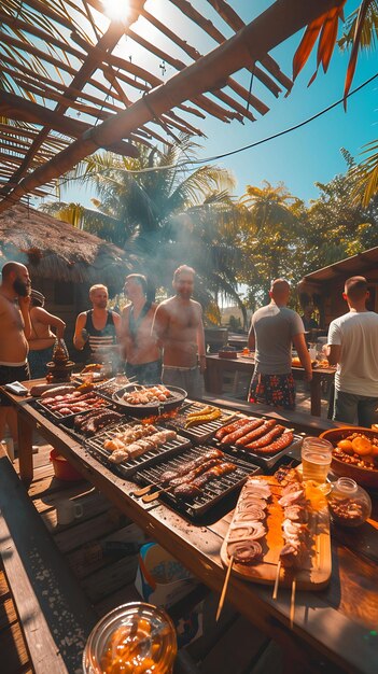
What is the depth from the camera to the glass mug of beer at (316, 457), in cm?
178.9
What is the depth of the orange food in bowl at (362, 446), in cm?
181.8
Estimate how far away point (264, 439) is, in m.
2.275
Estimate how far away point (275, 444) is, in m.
2.227
